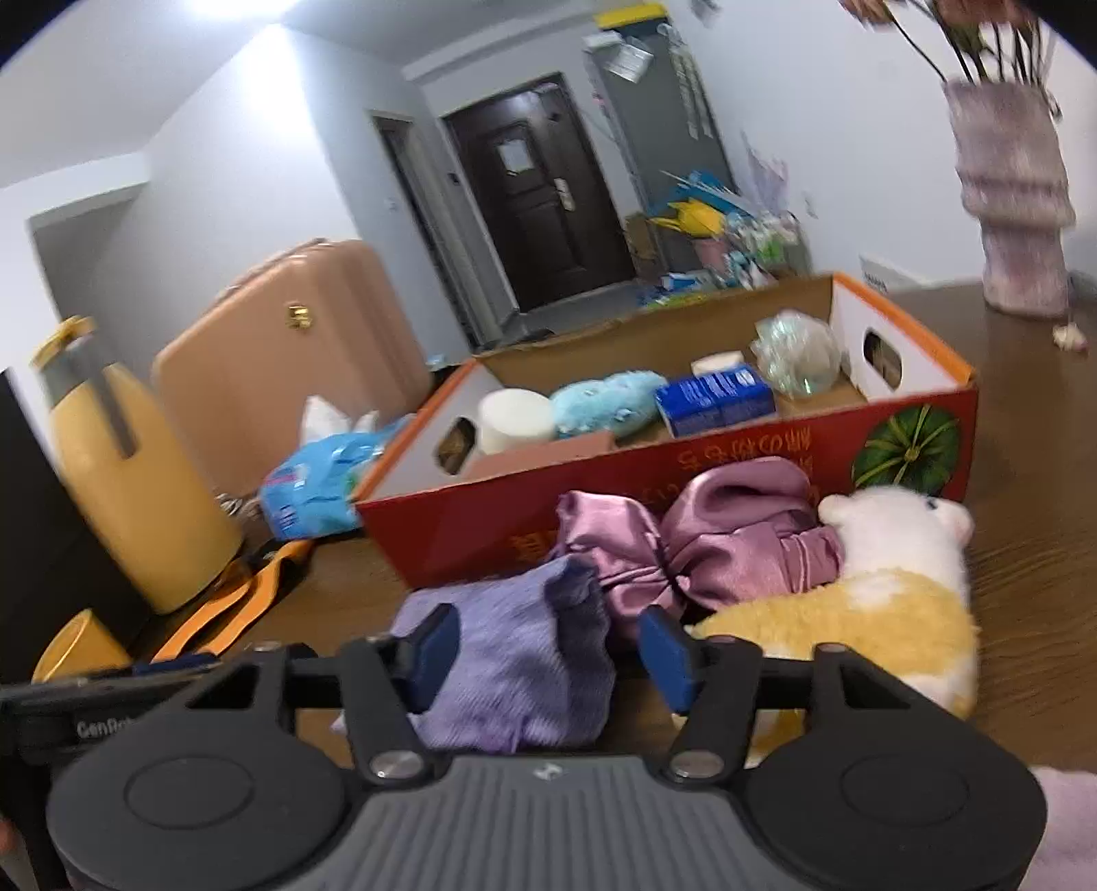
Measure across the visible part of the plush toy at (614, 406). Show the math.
Actual size ≈ 7.3 cm
Edge pixels: (555, 419), (654, 399)
Apparent size = sqrt((654 - 555)^2 + (419 - 399)^2) = 101 px
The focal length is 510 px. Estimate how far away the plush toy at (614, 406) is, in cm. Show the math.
Distance = focal length * actual size / apparent size = 510 * 7.3 / 101 = 36.9 cm
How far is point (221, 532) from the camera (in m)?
0.453
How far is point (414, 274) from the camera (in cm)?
290.7
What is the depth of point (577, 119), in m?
3.546
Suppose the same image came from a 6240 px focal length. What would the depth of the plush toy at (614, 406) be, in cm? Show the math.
Distance = focal length * actual size / apparent size = 6240 * 7.3 / 101 = 451.0 cm
